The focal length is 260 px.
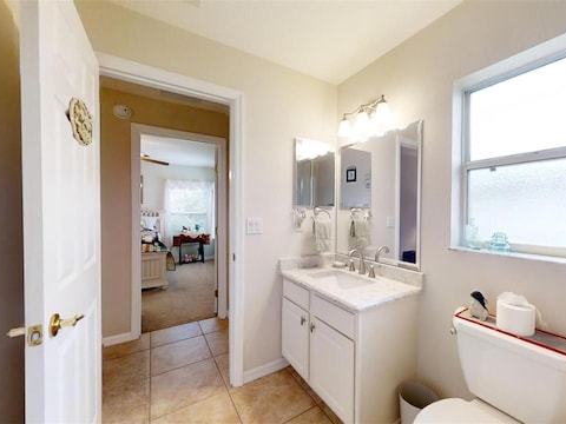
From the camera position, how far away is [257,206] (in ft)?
6.33

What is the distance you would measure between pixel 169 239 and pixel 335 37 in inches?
239

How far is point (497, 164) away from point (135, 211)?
288cm

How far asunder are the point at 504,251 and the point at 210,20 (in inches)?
82.0

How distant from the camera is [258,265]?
6.36 feet

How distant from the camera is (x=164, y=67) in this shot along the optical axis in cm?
167

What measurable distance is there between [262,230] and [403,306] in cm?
108

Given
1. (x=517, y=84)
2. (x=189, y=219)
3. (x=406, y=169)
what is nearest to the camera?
(x=517, y=84)

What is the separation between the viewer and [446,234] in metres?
1.36

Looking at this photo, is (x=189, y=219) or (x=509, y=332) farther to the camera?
(x=189, y=219)

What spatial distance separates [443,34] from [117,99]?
2697 millimetres

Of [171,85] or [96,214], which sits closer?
[96,214]

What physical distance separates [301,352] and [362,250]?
843 mm

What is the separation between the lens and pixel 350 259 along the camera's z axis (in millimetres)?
1945

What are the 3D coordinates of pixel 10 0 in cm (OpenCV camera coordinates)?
(-108, -85, 117)

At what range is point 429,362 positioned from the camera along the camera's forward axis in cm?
142

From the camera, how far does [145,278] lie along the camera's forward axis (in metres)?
4.09

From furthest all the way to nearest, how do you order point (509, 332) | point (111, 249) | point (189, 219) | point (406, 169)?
1. point (189, 219)
2. point (111, 249)
3. point (406, 169)
4. point (509, 332)

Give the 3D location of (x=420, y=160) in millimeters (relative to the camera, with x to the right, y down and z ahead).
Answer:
(856, -314, 1498)

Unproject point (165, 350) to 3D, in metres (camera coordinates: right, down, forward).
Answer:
(-1.00, 1.21, 2.39)

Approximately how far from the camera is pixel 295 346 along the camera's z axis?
1.78 meters

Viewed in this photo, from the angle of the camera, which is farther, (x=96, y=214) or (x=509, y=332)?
(x=96, y=214)

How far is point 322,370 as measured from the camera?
1492 millimetres
